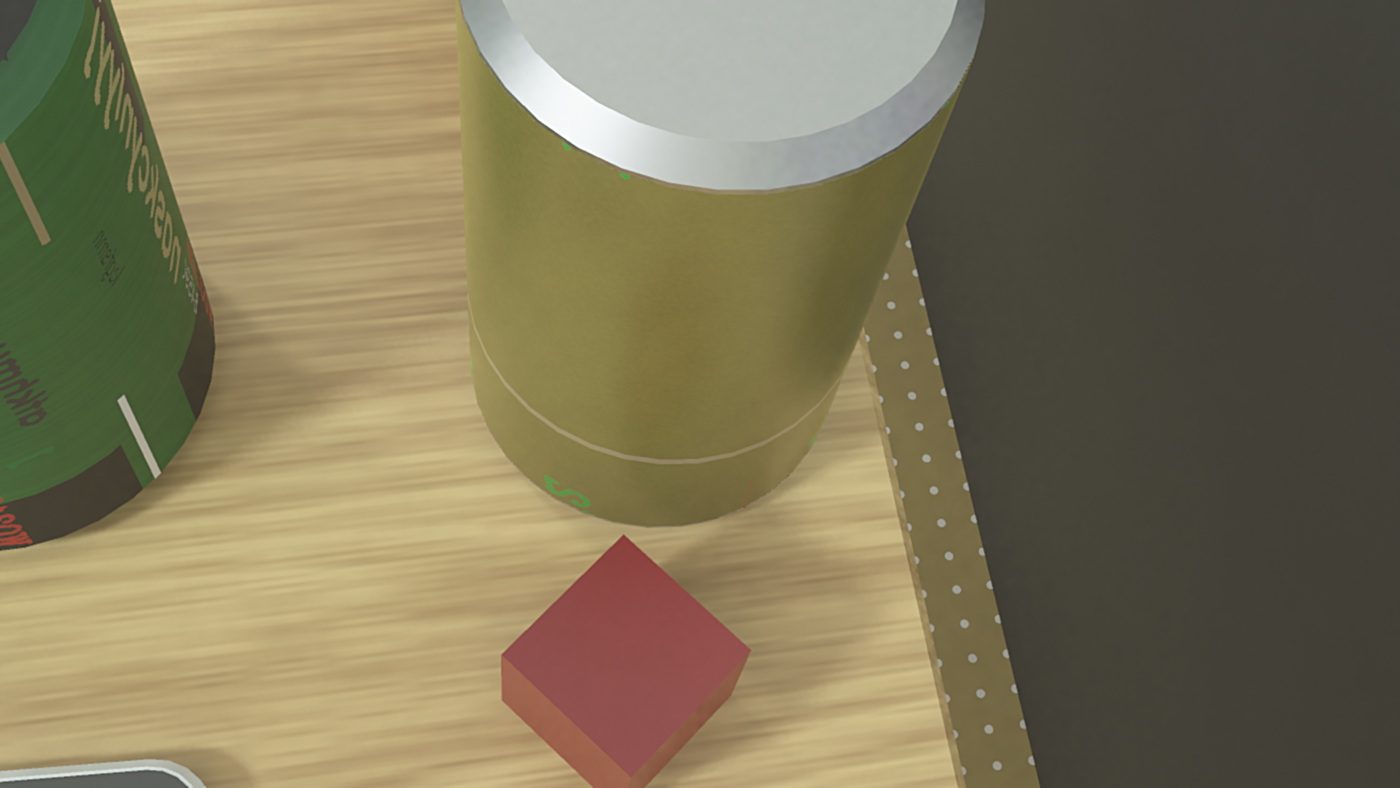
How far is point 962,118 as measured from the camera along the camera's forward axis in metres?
1.213

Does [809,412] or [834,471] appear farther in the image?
[834,471]

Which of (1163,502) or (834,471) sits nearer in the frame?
(834,471)

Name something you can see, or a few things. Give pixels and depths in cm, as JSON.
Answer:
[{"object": "cube", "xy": [621, 670], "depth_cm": 27.4}]

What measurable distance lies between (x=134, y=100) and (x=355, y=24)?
0.111m

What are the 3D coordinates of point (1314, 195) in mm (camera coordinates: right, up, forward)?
(263, 85, 760)

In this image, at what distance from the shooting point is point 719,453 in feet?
0.922

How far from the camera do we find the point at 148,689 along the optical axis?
0.293 m

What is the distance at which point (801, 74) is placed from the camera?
209 mm

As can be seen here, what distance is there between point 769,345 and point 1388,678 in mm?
582

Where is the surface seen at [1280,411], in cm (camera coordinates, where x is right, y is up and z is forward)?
(26.5, -0.8, 81.0)

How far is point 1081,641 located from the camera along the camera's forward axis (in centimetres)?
109.5

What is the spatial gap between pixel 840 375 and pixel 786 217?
0.079 metres

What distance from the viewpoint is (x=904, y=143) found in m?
0.212

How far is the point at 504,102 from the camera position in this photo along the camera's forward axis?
0.694 ft

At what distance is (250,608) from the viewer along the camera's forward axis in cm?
30.0

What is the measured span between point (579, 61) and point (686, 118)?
14 mm

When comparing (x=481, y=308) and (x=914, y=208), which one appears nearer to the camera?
(x=481, y=308)
